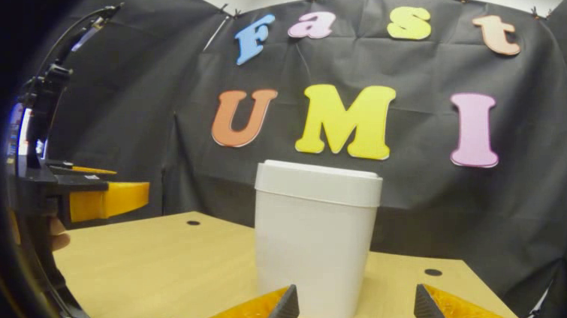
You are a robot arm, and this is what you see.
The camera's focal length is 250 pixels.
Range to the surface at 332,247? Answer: approx. 12.9 in
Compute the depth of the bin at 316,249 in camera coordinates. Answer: approx. 13.2 in
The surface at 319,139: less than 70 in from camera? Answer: yep
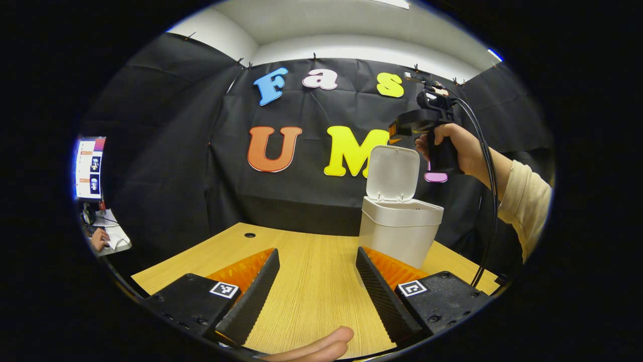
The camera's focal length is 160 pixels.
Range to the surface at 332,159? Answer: approx. 30.0 in
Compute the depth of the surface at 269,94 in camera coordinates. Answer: approx. 30.3 in
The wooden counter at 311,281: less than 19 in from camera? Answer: yep
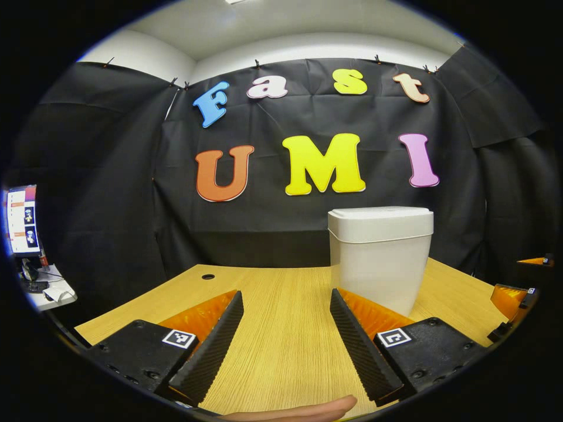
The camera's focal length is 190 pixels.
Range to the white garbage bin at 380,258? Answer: approx. 9.9 in
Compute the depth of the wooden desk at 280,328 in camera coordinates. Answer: approx. 12.6 in
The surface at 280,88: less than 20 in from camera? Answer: nope
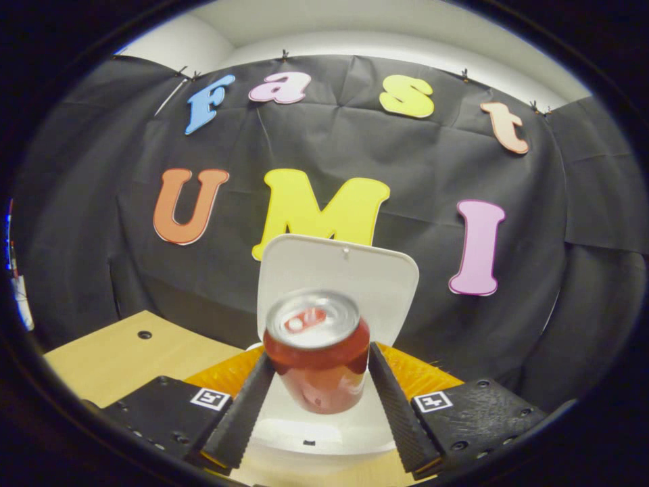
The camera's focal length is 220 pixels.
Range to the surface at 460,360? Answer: approx. 20.5 in
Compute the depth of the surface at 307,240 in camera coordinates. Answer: approx. 9.4 in
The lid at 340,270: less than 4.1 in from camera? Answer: nope
